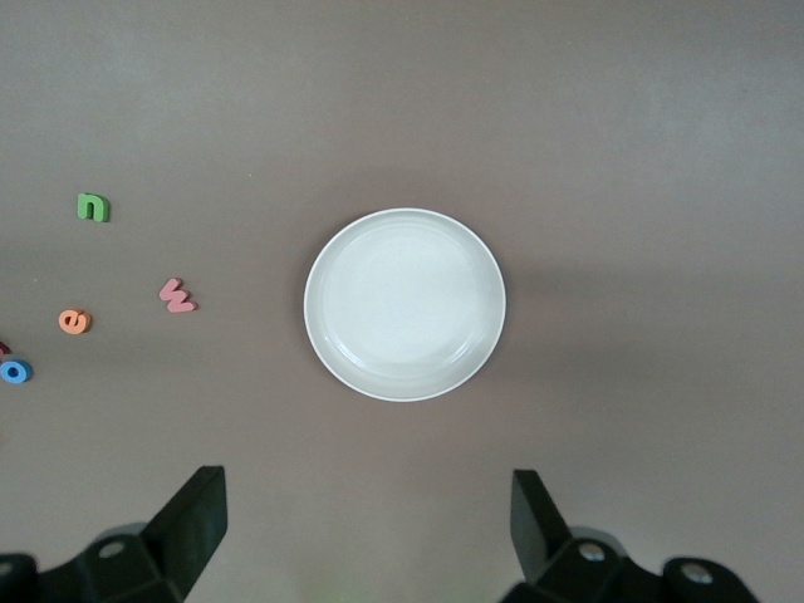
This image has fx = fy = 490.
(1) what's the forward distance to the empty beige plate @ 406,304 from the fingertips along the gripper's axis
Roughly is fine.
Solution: 34 centimeters
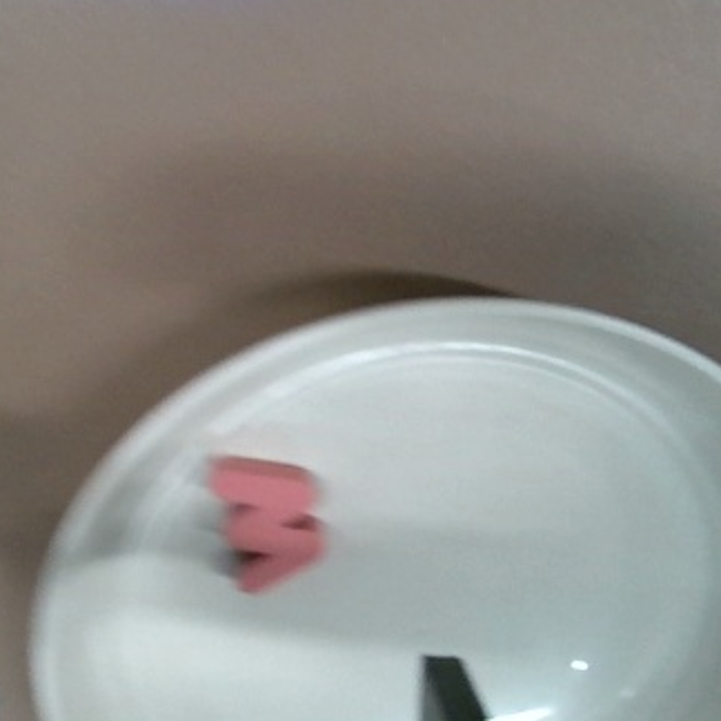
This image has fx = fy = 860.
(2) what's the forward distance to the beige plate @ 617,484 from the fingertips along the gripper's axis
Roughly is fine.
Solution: 5 centimeters
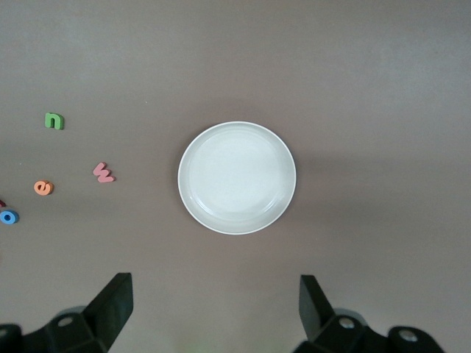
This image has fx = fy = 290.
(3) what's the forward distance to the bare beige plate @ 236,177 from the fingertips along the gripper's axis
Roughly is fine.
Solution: 34 centimeters
